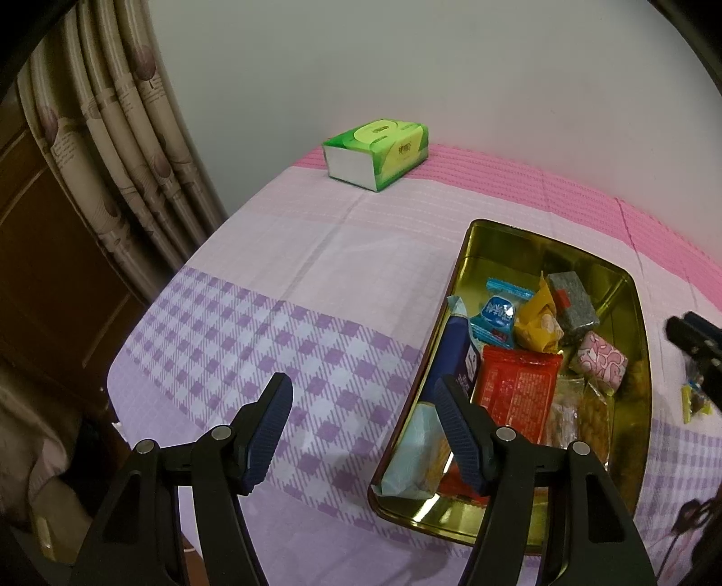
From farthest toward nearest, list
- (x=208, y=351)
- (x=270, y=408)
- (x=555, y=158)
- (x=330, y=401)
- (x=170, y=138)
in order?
1. (x=170, y=138)
2. (x=555, y=158)
3. (x=208, y=351)
4. (x=330, y=401)
5. (x=270, y=408)

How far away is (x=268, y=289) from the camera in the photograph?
26.5 centimetres

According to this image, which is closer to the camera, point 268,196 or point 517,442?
point 517,442

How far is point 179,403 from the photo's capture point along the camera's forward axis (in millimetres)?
202

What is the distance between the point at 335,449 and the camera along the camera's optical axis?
170 millimetres

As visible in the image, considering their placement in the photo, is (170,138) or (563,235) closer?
(563,235)

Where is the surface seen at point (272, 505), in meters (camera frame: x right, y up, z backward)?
(-0.062, -0.139, -0.148)

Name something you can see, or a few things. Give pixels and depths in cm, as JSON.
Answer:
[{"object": "checked cloth", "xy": [253, 343], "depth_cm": 23.0}, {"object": "gold tray", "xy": [497, 235], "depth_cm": 22.5}]

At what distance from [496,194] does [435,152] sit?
0.148 metres

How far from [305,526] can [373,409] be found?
0.325ft

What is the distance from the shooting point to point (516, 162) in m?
0.379

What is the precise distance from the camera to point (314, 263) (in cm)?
27.8

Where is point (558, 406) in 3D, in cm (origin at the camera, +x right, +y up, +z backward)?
(13.7, -7.1, -14.9)

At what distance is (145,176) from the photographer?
57.4cm

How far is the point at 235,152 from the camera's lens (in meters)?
0.649

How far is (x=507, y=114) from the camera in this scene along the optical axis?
326 millimetres

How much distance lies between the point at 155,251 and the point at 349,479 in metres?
0.930

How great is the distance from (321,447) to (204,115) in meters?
0.870
